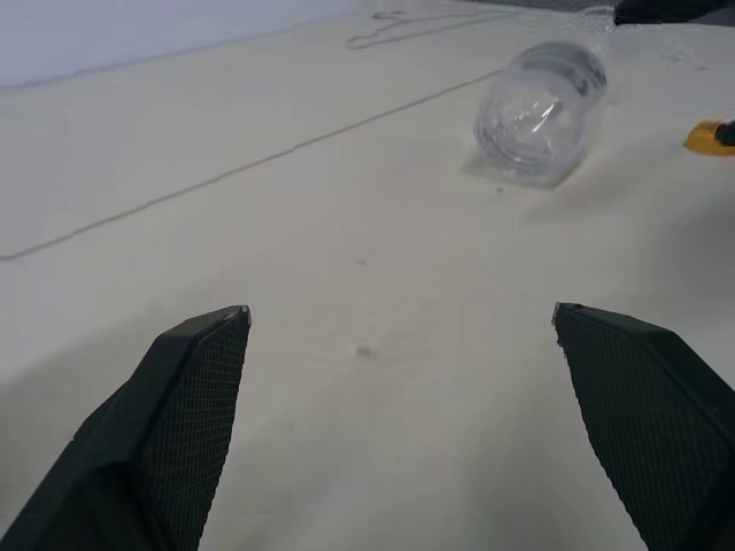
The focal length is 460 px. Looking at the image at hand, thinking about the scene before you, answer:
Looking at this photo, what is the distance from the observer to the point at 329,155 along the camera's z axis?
319 mm

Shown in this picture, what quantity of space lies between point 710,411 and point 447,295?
14.4cm

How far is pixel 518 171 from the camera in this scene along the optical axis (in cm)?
28.0

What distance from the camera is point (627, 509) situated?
76 mm

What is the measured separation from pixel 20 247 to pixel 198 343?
0.246 meters

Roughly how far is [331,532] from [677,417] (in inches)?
3.61

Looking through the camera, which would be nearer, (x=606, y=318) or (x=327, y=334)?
(x=606, y=318)

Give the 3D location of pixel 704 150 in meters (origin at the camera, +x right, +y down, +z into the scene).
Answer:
(0.212, -0.081, 0.280)

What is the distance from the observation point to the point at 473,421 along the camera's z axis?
0.493 feet

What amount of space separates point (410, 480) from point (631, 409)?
0.080m

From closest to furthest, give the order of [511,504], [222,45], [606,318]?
[606,318] < [511,504] < [222,45]

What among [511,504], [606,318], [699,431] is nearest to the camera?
[699,431]

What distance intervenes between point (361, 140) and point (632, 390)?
291 mm

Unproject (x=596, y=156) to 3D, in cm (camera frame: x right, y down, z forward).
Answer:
(15.1, -8.1, 29.5)

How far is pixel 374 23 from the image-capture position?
63.6cm

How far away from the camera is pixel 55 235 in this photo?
26.0 cm

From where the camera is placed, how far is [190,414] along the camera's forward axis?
0.227 ft

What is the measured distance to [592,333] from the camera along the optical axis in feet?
0.287

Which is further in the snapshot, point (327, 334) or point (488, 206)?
point (488, 206)

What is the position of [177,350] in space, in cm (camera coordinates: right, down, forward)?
(-3.0, 1.1, 7.2)

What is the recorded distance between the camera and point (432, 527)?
125mm

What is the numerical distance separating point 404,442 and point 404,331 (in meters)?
0.052

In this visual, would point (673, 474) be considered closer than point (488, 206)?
Yes
